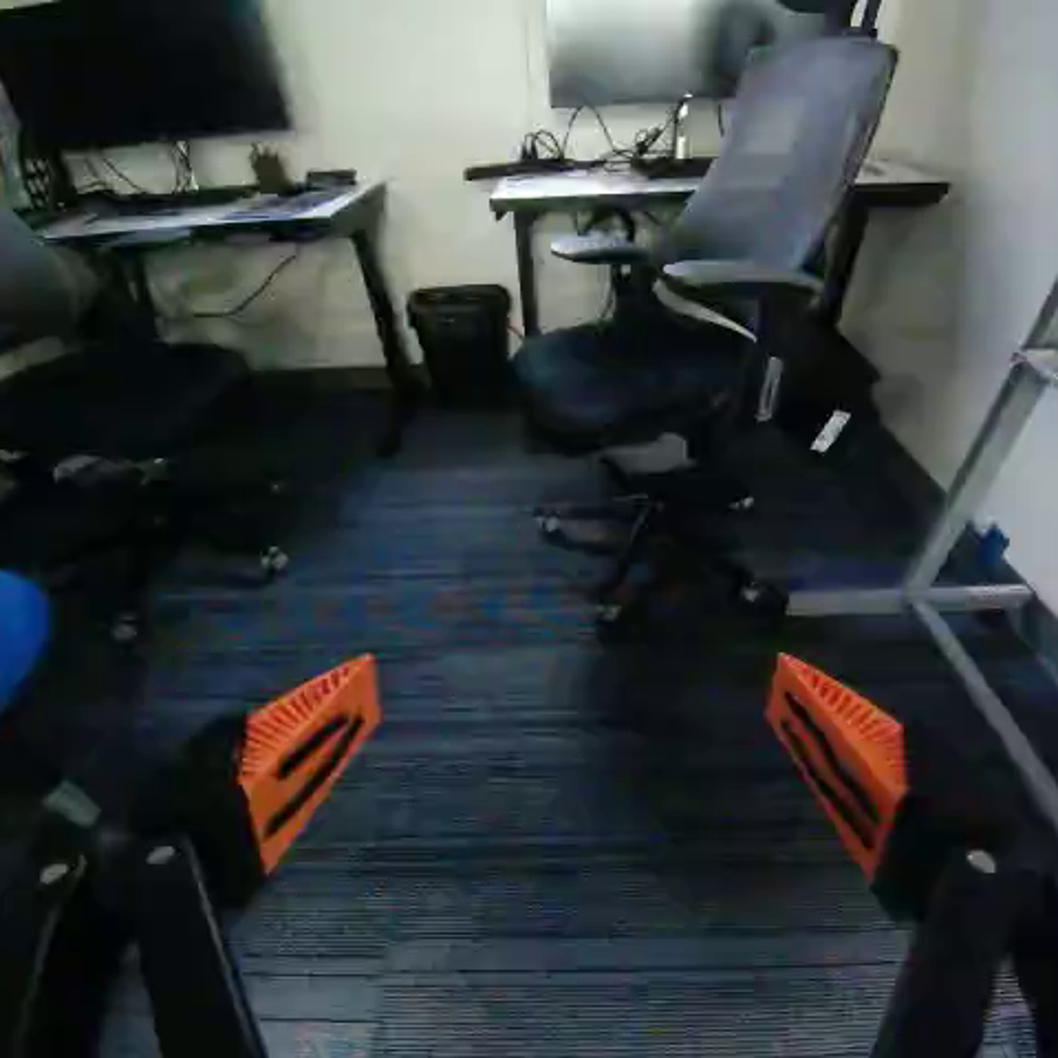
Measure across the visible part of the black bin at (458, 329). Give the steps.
True size ≈ 44.9 cm
Edge pixels: (458, 287), (458, 408)
Size in the image = 408 − 287 = 121 px
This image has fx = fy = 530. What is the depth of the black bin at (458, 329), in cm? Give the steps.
Depth = focal length × true size / size in the image = 530 × 44.9 / 121 = 196.7 cm
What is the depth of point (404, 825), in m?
0.96
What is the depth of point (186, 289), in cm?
208.9
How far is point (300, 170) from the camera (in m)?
1.80
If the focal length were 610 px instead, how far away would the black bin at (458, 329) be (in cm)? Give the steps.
Depth = focal length × true size / size in the image = 610 × 44.9 / 121 = 226.4 cm
